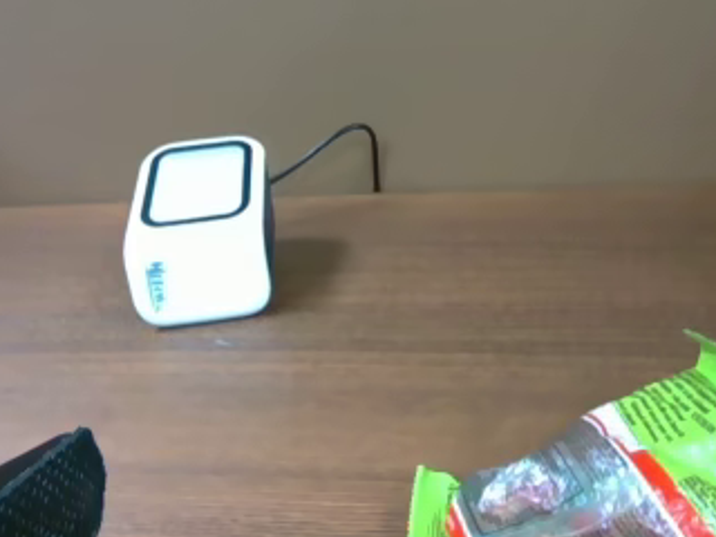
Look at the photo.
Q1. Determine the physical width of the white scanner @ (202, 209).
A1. Around 91 mm

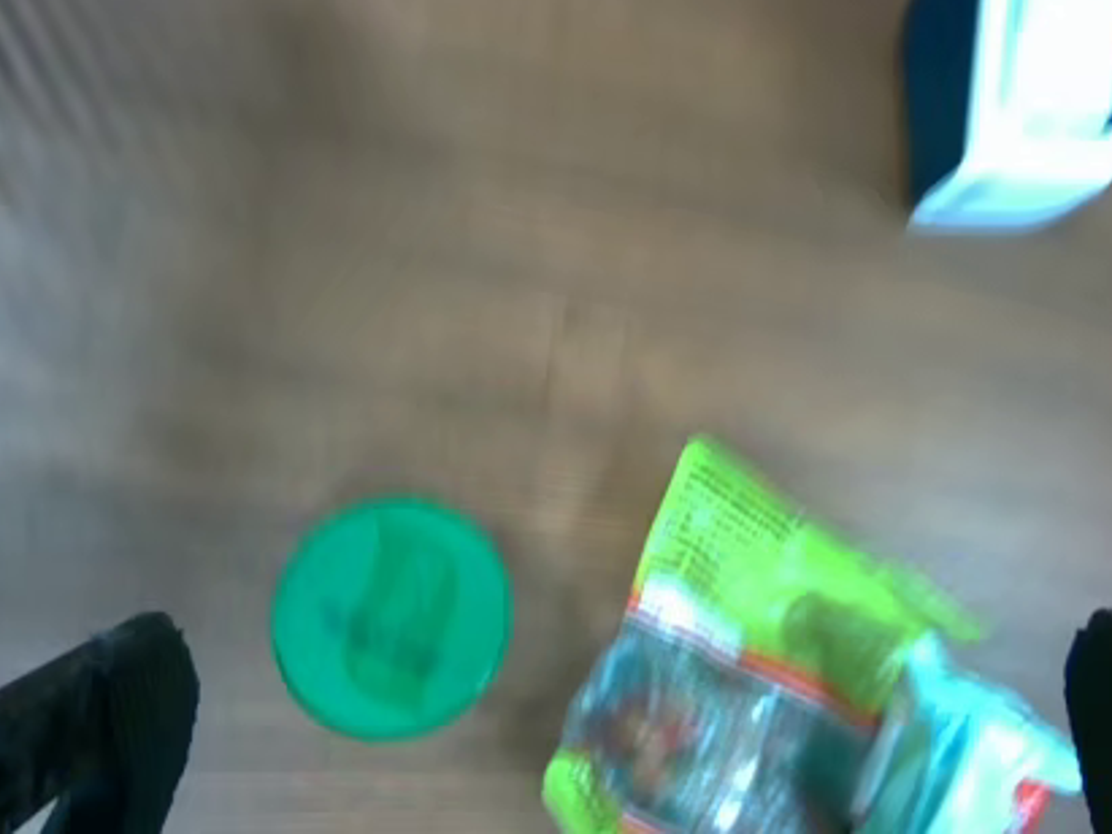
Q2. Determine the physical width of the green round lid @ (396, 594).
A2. Around 64 mm

